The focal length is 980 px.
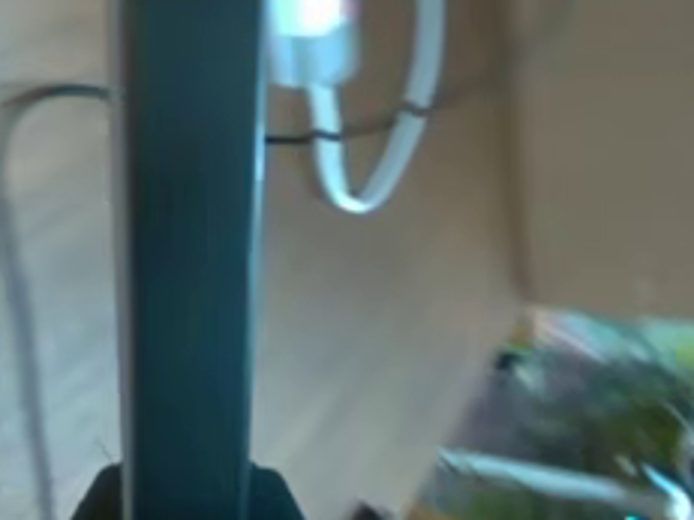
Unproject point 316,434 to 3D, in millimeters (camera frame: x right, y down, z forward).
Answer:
(-21, 107, 618)

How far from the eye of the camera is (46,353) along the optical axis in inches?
15.11

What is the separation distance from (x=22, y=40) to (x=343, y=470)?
399mm

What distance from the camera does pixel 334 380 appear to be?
2.074ft

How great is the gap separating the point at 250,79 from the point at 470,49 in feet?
2.501

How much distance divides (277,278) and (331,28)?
14.1cm

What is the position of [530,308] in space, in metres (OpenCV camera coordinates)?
(0.178, 0.046, 1.020)

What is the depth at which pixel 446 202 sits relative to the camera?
2.557ft

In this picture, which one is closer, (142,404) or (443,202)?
(142,404)

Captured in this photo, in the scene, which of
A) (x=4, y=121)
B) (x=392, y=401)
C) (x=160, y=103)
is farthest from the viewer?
(x=392, y=401)

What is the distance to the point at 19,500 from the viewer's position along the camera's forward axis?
0.380 m

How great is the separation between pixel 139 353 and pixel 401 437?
696 mm

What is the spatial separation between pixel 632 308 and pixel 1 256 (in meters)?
0.735

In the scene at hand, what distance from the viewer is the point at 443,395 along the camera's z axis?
0.819m

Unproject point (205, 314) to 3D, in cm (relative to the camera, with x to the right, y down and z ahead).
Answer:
(-0.9, 0.3, 6.2)

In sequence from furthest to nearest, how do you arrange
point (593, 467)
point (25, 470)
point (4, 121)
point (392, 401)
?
point (593, 467)
point (392, 401)
point (25, 470)
point (4, 121)

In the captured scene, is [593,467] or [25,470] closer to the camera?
[25,470]

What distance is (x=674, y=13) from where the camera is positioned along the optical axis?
2.698ft

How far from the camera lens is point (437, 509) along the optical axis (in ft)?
7.303

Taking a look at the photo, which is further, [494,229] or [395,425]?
[494,229]

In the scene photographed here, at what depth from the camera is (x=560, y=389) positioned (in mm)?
2503

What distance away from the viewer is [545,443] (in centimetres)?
245.6

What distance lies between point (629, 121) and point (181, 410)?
2.844 feet
